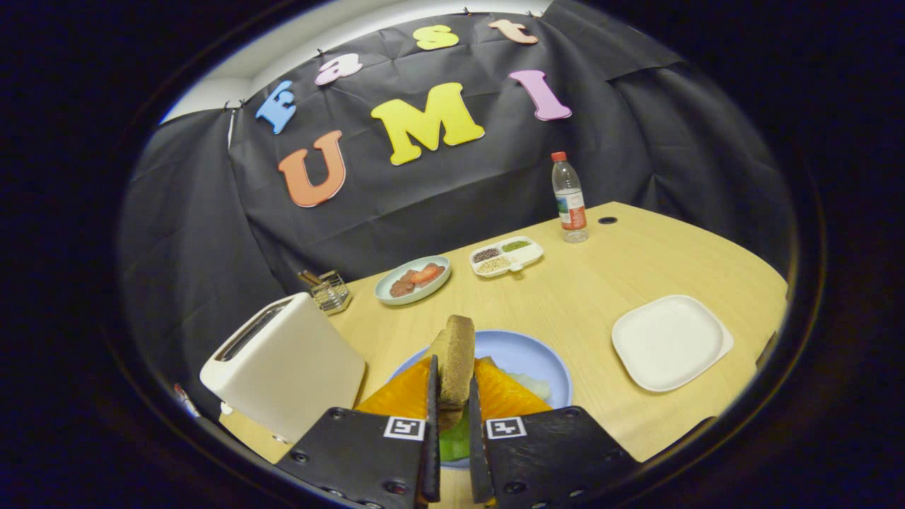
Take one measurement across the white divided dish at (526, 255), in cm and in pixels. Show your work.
Physical size ≈ 17.4 cm
Edge pixels: (472, 267), (540, 246)
Size in the image = √((540 - 472)² + (267 - 246)²) = 71 px
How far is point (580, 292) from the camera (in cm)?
33.0
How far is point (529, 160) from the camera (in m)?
0.734
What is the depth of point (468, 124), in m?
0.688
